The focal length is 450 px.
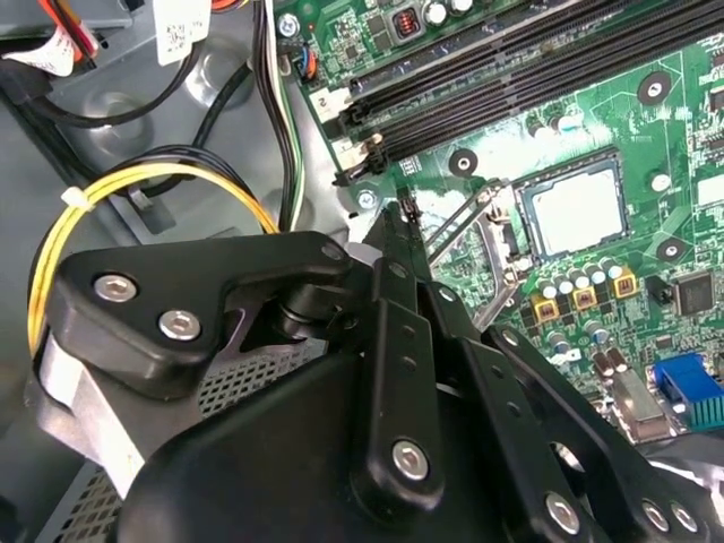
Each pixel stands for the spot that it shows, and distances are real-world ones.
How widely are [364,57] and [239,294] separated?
11.5 cm

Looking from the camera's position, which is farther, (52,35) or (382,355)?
(52,35)

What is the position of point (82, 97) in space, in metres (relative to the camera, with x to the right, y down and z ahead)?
(-0.117, -0.071, 0.186)

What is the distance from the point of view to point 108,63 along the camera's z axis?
176 millimetres

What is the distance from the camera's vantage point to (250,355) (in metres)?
0.106

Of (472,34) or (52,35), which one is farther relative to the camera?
(472,34)

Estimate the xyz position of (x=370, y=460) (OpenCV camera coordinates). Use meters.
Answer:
(0.001, 0.027, 0.062)

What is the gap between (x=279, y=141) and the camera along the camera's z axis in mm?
183

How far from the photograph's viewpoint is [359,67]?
16.8 centimetres

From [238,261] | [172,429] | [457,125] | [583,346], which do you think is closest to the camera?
[172,429]

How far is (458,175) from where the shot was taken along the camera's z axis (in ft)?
0.619

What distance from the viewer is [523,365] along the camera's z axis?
11.3 centimetres

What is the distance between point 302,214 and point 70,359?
0.145 meters

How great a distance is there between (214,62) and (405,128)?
8.1cm

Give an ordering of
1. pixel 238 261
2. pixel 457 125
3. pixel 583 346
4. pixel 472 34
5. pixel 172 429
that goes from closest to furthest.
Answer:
pixel 172 429, pixel 238 261, pixel 472 34, pixel 457 125, pixel 583 346

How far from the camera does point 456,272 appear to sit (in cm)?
21.3

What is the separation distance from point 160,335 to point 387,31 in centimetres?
13.9

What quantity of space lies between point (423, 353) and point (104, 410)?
0.057 metres

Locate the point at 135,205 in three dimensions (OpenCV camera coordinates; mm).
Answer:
(-107, -30, 211)

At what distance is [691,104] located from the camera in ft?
0.560

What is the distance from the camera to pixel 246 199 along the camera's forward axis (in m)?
0.160

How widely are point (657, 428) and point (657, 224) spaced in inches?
3.79

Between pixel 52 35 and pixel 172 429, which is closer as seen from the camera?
pixel 172 429
